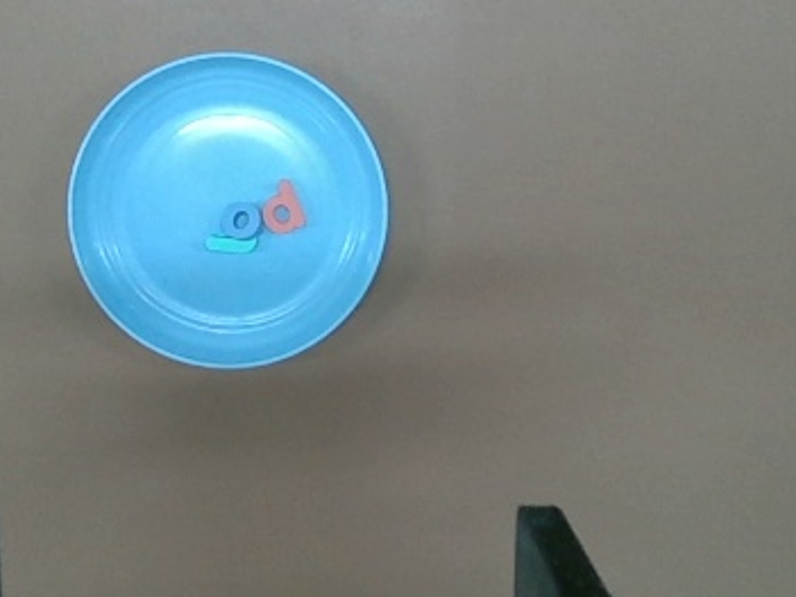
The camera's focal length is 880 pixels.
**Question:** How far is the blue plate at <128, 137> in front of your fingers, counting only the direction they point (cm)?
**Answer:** 39.6 cm more.

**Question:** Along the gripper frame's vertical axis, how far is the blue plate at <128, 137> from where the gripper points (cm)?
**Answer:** It's 6.3 cm up in the gripper's frame.

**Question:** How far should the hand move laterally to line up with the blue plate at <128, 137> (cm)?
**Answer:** Close to 10.8 cm to the left.

